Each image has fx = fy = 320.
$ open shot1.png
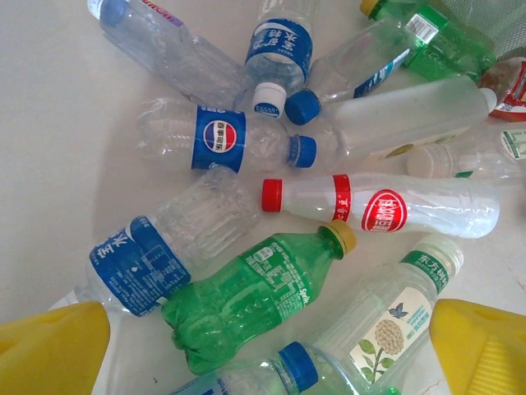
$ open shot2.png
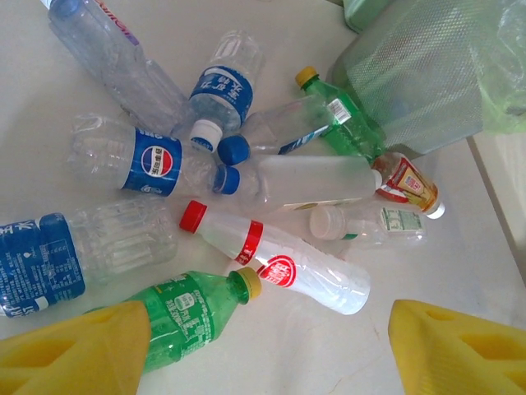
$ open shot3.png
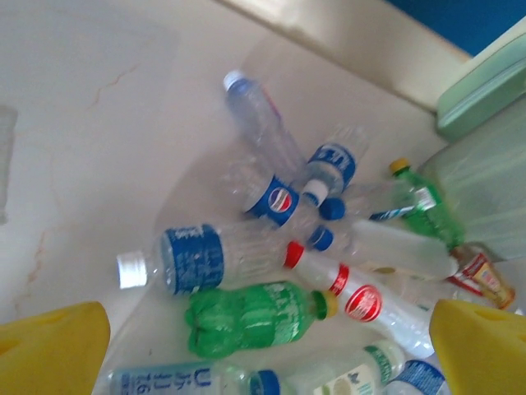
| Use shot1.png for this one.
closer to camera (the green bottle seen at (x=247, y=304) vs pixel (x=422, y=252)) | The green bottle seen at (x=247, y=304) |
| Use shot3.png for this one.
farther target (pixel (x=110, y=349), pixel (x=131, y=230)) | Pixel (x=131, y=230) |
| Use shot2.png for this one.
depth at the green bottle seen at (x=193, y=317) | 24.0 centimetres |
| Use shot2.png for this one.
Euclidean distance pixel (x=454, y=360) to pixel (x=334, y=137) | 40.4 centimetres |
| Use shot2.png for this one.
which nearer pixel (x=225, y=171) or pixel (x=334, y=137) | Pixel (x=225, y=171) |
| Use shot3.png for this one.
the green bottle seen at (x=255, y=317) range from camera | 29.1 centimetres |
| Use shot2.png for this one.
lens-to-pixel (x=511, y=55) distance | 30.7 centimetres |
